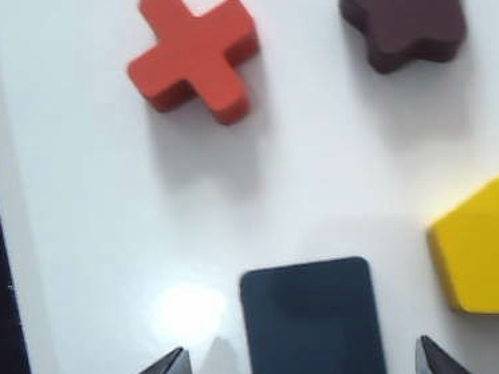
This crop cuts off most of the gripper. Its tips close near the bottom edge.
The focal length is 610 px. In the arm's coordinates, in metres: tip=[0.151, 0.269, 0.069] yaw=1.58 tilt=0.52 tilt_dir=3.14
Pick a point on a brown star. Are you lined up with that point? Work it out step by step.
Brown star: at (407, 0)
Going straight down, the gripper lands at: (301, 356)
Error right in the image ≈ 0.019 m
Error up in the image ≈ 0.089 m
Image right, in the arm's axes = (cos(yaw), sin(yaw)) = (cos(1.58), sin(1.58)) = (-0.009, 1.000)
Image up, in the arm's axes = (-sin(yaw), cos(yaw)) = (-1.000, -0.009)
Move = error right · image right + error up · image up = 0.019 · (-0.009, 1.000) + 0.089 · (-1.000, -0.009) = (-0.089, 0.018) m
Goal = tip + move = (0.151, 0.269) + (-0.089, 0.018) = (0.062, 0.287) m
Length of the move = √((-0.089)² + 0.018²) = 0.091 m
Lined up (within 0.02 m)? 0.091 ≥ 0.02, so no
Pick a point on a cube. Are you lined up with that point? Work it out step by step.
Cube: at (313, 329)
Going straight down, the gripper lands at: (301, 356)
Error right in the image ≈ 0.002 m
Error up in the image ≈ 0.007 m
Image right, in the arm's axes = (cos(yaw), sin(yaw)) = (cos(1.58), sin(1.58)) = (-0.009, 1.000)
Image up, in the arm's axes = (-sin(yaw), cos(yaw)) = (-1.000, -0.009)
Move = error right · image right + error up · image up = 0.002 · (-0.009, 1.000) + 0.007 · (-1.000, -0.009) = (-0.007, 0.002) m
Goal = tip + move = (0.151, 0.269) + (-0.007, 0.002) = (0.144, 0.271) m
Length of the move = √((-0.007)² + 0.002²) = 0.007 m
Lined up (within 0.02 m)? 0.007 < 0.02, so yes
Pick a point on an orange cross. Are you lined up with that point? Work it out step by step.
Orange cross: at (195, 51)
Going straight down, the gripper lands at: (301, 356)
Error right in the image ≈ -0.031 m
Error up in the image ≈ 0.072 m
Image right, in the arm's axes = (cos(yaw), sin(yaw)) = (cos(1.58), sin(1.58)) = (-0.009, 1.000)
Image up, in the arm's axes = (-sin(yaw), cos(yaw)) = (-1.000, -0.009)
Move = error right · image right + error up · image up = -0.031 · (-0.009, 1.000) + 0.072 · (-1.000, -0.009) = (-0.072, -0.032) m
Goal = tip + move = (0.151, 0.269) + (-0.072, -0.032) = (0.079, 0.237) m
Length of the move = √((-0.072)² + (-0.032)²) = 0.079 m
Lined up (within 0.02 m)? 0.079 ≥ 0.02, so no
